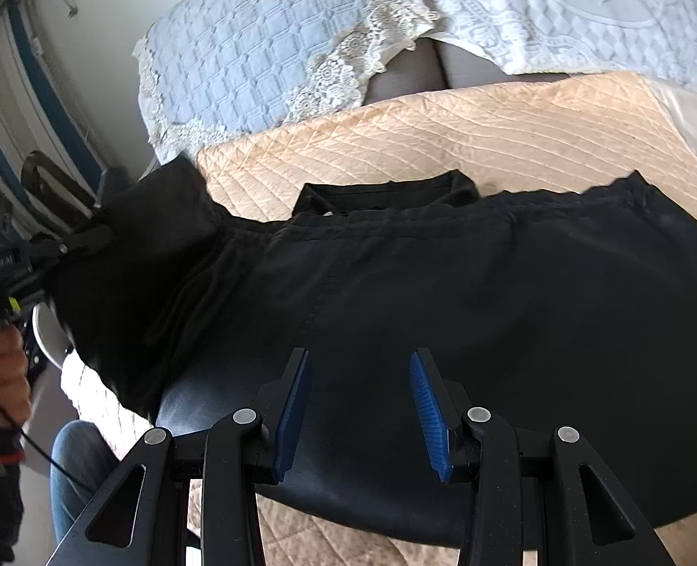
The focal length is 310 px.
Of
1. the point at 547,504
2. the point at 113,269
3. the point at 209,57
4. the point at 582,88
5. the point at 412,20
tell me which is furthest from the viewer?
the point at 209,57

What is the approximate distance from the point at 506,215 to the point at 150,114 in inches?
34.17

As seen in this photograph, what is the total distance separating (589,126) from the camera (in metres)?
0.275

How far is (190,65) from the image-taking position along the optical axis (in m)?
0.503

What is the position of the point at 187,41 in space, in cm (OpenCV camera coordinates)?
(-37.7, -54.8, 46.7)

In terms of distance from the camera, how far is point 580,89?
0.294 m

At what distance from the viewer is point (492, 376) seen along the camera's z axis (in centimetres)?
14.5

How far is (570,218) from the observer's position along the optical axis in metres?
0.189

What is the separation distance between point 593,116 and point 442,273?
0.372m

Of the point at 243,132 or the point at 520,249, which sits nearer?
the point at 520,249

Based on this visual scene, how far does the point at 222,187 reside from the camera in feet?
1.849

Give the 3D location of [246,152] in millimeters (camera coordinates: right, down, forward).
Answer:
(-203, -257, 546)

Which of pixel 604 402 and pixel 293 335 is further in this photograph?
pixel 293 335

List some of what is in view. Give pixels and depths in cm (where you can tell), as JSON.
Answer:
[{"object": "large black garment", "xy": [510, 304], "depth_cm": 16.6}, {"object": "peach quilted mat", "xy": [461, 129], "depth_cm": 39.3}, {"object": "white lace cover", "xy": [585, 4]}]

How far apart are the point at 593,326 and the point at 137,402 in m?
0.314

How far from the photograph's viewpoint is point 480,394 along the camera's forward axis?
0.140 m

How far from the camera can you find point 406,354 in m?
0.163
